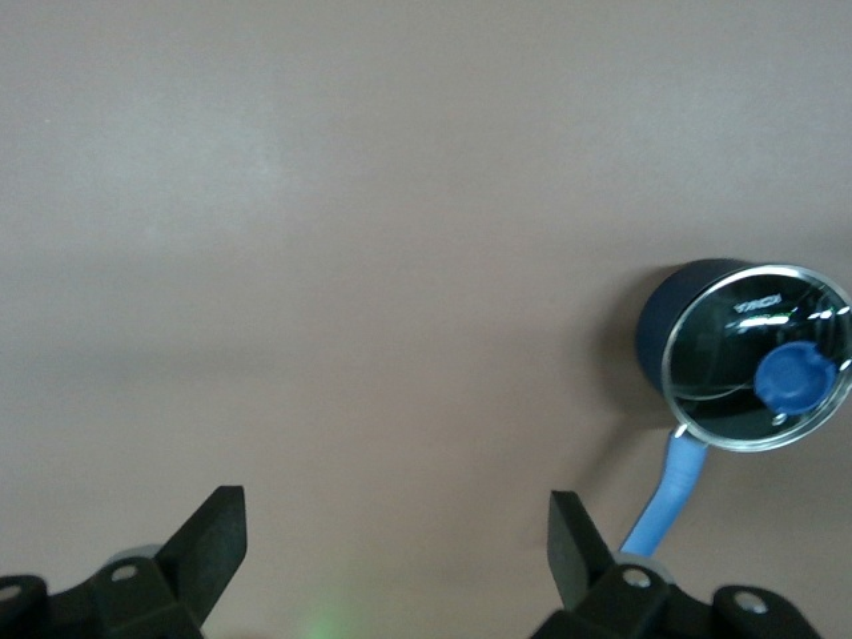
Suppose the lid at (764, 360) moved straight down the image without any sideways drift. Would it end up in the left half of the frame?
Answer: no
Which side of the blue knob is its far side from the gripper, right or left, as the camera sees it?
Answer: right
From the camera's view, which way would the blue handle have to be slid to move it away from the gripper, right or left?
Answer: right
